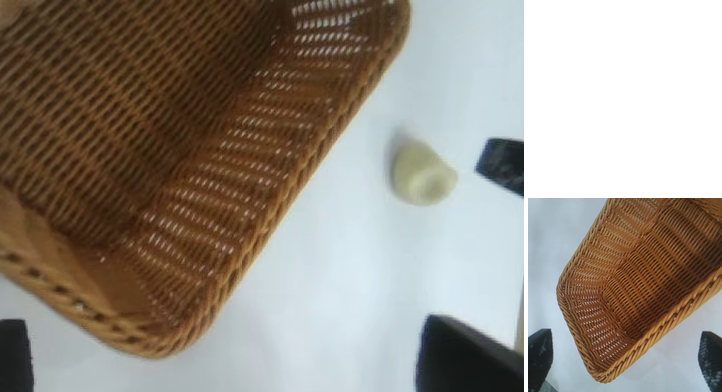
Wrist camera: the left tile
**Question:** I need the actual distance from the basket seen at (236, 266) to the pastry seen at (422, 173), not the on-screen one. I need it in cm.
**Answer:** About 27.9cm

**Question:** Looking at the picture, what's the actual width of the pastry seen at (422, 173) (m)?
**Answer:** About 0.058m

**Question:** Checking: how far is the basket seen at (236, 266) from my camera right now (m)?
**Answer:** About 0.279m

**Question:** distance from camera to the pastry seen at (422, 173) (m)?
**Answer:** About 0.490m

